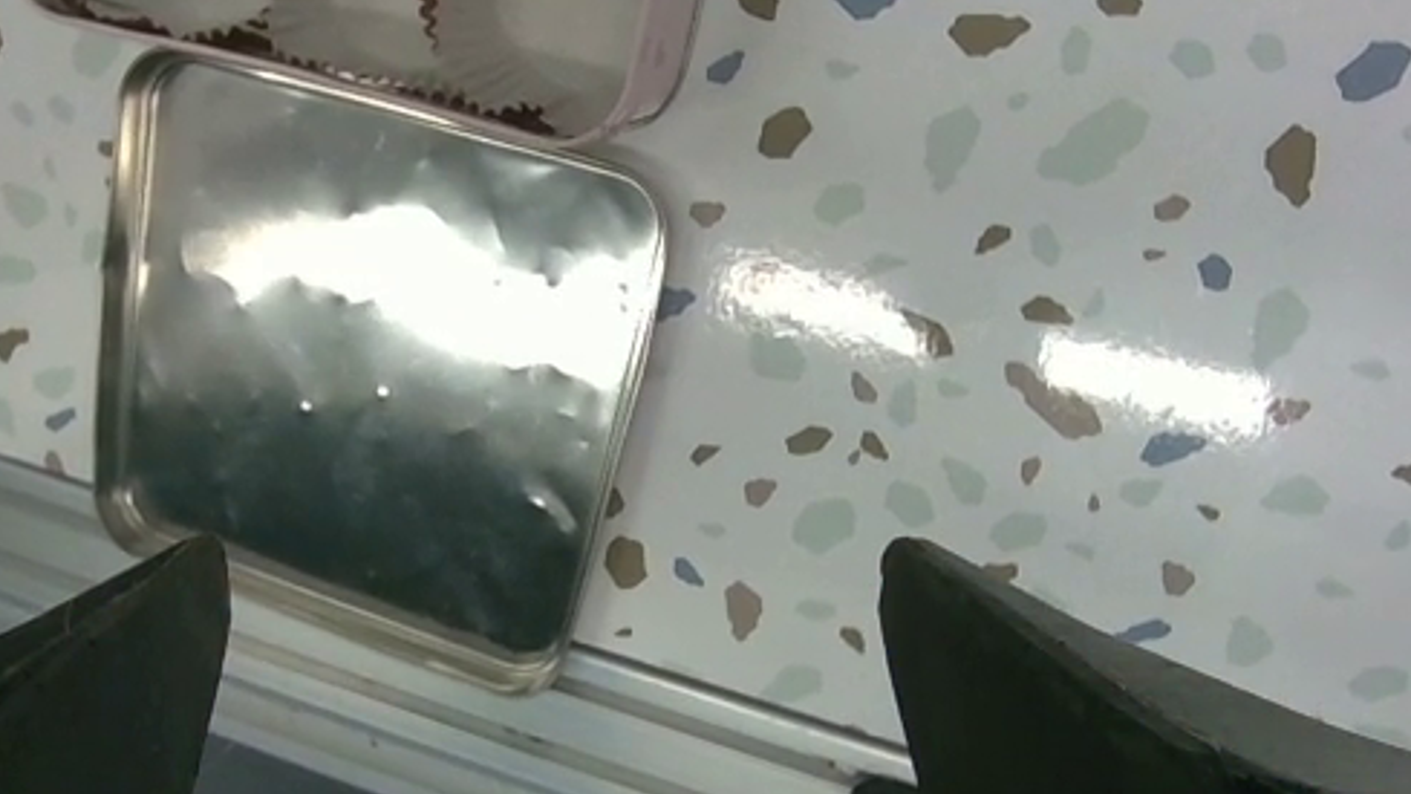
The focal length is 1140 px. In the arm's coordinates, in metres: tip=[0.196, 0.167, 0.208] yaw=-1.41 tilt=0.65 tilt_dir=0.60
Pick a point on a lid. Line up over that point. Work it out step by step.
Lid: at (382, 310)
Going straight down, the gripper lands at: (774, 300)
Gap right in the picture ≈ -0.126 m
Gap up in the picture ≈ -0.009 m
Picture right, in the arm's axes = (cos(yaw), sin(yaw)) = (cos(-1.41), sin(-1.41)) = (0.160, -0.987)
Picture up, in the arm's axes = (-sin(yaw), cos(yaw)) = (0.987, 0.160)
Move = gap right × picture right + gap up × picture up = -0.126 × (0.160, -0.987) + (-0.009) × (0.987, 0.160) = (-0.029, 0.123) m
New position = tip + move = (0.196, 0.167) + (-0.029, 0.123) = (0.167, 0.290) m
Distance to move = √((-0.029)² + 0.123²) = 0.126 m
Already lined up (within 0.02 m)? 0.126 ≥ 0.02, so no
